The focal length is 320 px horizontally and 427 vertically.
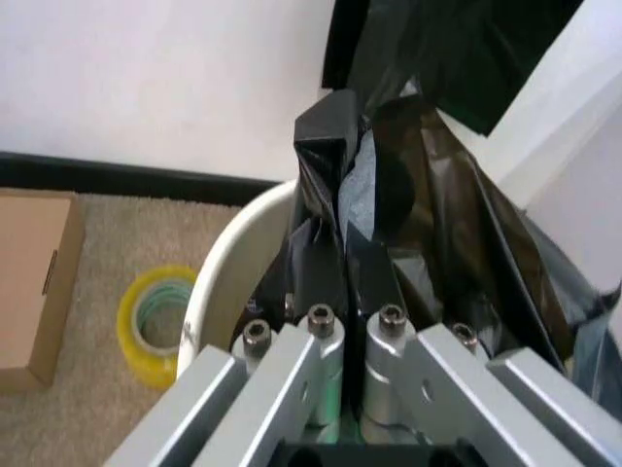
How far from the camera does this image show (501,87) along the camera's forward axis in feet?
1.524

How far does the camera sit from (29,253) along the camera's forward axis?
14.93 inches

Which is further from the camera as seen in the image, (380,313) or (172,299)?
(172,299)

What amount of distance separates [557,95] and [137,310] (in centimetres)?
71.6

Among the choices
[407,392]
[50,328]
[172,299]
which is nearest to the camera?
[407,392]

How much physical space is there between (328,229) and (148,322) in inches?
15.39

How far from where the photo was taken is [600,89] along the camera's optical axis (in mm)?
554

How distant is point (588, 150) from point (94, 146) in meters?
0.882

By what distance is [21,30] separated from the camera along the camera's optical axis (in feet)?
1.193

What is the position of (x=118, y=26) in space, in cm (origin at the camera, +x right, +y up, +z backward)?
(-23.2, 18.8, -37.7)

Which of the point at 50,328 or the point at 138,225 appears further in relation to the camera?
the point at 138,225

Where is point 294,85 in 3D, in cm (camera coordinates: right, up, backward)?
(-2.2, 16.4, -46.1)

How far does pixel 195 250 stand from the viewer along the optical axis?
0.507 meters

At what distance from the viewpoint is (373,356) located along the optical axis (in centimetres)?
8.7

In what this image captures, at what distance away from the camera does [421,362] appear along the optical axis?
0.076 meters

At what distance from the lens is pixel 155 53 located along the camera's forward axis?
0.404 m

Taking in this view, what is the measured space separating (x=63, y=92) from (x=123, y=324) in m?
0.243

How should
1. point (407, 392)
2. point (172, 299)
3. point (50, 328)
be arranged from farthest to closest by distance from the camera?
point (172, 299) > point (50, 328) > point (407, 392)

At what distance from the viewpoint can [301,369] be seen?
0.074 metres

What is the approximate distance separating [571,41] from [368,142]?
0.557 meters

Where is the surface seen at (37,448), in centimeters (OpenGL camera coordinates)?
(-29.5, -17.2, -33.8)

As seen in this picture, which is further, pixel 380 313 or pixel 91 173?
pixel 91 173

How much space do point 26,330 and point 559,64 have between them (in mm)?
784
